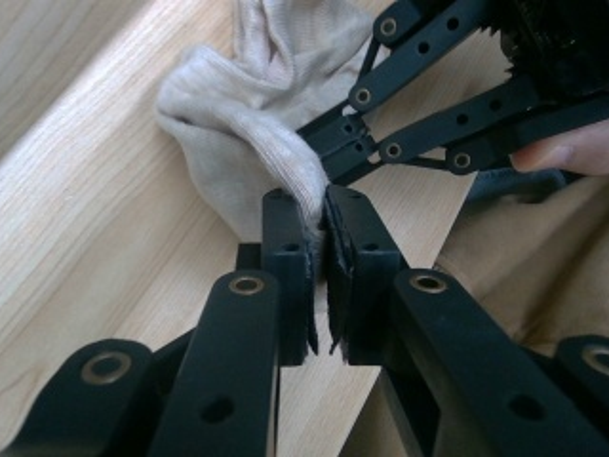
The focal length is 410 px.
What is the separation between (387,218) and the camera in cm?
20.4

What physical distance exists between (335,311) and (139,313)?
0.301 feet

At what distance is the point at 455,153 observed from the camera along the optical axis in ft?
0.457

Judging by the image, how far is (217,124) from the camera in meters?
0.128

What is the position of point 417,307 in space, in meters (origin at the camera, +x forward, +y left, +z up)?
(0.069, -0.018, -0.013)

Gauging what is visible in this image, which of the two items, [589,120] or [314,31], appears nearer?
[589,120]

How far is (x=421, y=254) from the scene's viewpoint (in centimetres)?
21.2

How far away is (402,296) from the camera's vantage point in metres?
0.072

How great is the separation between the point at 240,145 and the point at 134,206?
5.5 cm

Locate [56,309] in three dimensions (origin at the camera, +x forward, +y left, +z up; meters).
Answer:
(0.138, 0.086, -0.028)

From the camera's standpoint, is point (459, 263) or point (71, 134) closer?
point (71, 134)

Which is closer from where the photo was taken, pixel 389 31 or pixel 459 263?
pixel 389 31

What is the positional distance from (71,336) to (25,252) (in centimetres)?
3.3

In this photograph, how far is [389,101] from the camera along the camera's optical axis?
0.686 ft

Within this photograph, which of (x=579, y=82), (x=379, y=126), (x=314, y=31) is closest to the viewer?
(x=579, y=82)

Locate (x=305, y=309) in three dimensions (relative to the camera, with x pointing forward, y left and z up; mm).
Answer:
(83, 0, -16)

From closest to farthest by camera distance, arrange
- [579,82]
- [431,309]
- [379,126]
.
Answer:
[431,309], [579,82], [379,126]

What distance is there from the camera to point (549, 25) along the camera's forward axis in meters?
0.124

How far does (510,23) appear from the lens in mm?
136

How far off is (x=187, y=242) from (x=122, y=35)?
8.4 cm

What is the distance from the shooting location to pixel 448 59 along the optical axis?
0.754 feet

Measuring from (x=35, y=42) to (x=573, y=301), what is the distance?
281mm
